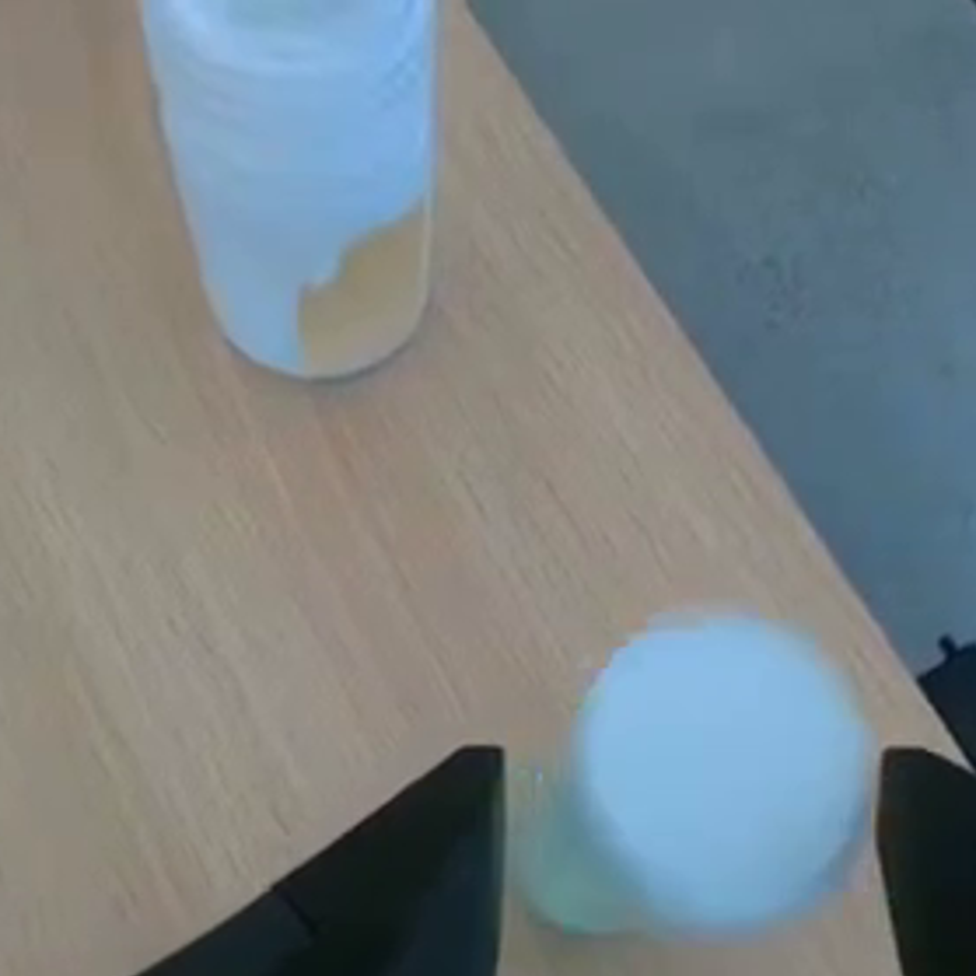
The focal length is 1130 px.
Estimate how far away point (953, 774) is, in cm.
9.9
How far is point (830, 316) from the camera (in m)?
1.374
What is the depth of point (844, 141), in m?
1.471
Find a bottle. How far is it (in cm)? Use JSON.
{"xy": [292, 71], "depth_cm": 11.7}
